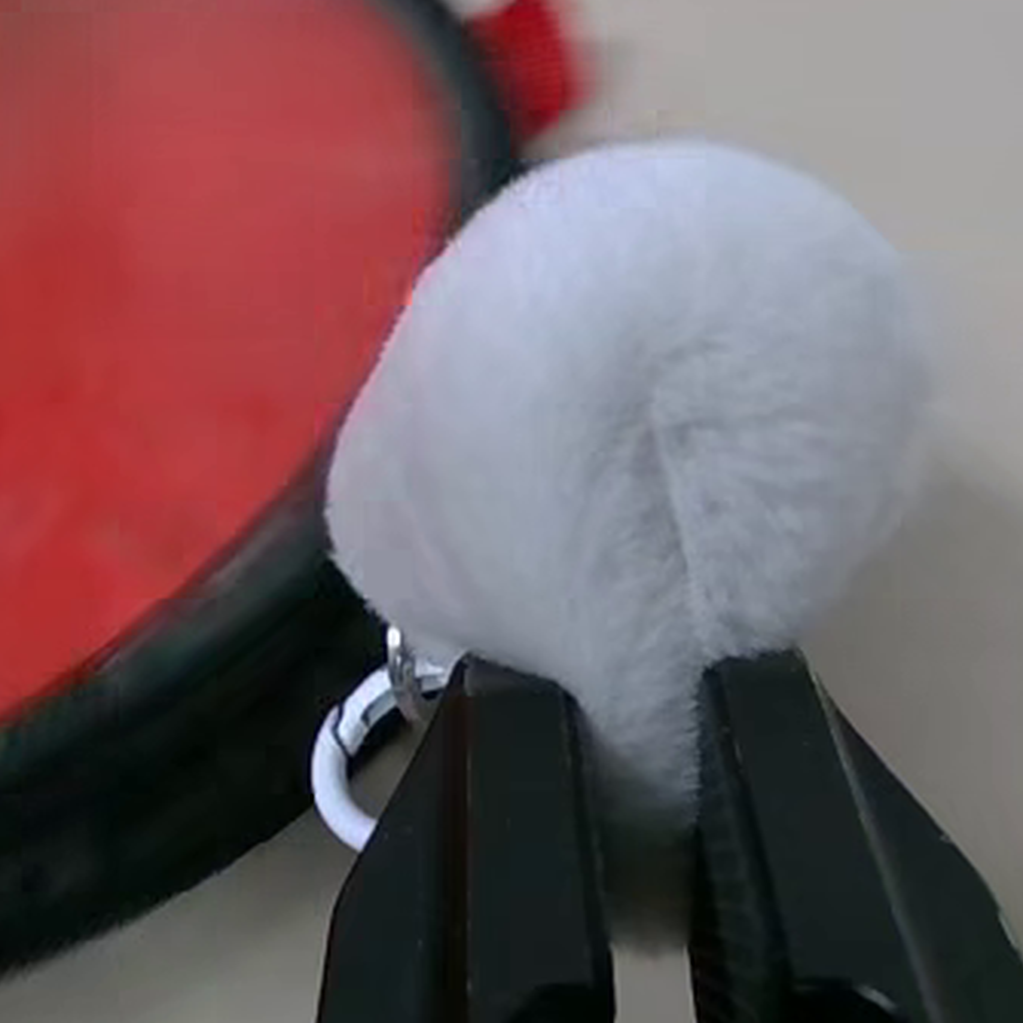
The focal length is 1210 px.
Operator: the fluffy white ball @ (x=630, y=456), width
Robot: 0.036m
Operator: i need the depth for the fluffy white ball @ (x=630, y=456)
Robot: 0.078m
